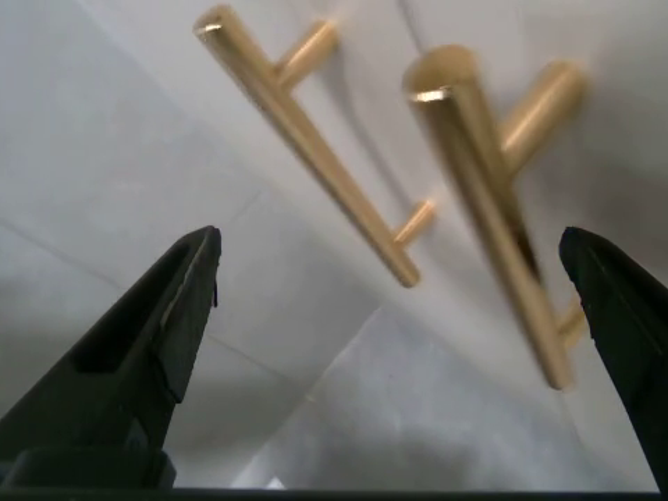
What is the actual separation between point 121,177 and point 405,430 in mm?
578

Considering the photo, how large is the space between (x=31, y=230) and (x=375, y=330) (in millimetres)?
581

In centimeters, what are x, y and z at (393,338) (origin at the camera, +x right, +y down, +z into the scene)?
(11.2, 16.6, 84.5)

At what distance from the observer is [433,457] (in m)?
0.710

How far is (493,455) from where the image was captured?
664 millimetres

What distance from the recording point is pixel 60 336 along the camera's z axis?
0.562 meters

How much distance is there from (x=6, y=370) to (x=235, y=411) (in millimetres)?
350

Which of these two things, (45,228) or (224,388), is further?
(224,388)

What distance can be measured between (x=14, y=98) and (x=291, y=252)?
0.387m

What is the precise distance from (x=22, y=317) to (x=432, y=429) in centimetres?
59.3

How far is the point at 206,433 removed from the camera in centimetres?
77.4

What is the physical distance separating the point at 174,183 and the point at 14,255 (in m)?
0.181

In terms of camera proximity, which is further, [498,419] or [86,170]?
[498,419]

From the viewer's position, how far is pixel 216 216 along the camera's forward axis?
60.1 cm

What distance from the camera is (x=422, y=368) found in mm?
788

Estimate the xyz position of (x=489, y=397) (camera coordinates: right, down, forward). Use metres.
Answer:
(0.248, 0.235, 0.706)

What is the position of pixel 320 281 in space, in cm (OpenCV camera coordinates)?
(-2.1, 5.3, 76.3)

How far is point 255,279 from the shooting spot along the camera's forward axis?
0.684 metres

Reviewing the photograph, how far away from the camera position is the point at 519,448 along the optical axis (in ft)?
2.127

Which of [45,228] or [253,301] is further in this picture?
[253,301]

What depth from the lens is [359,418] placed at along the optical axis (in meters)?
0.810
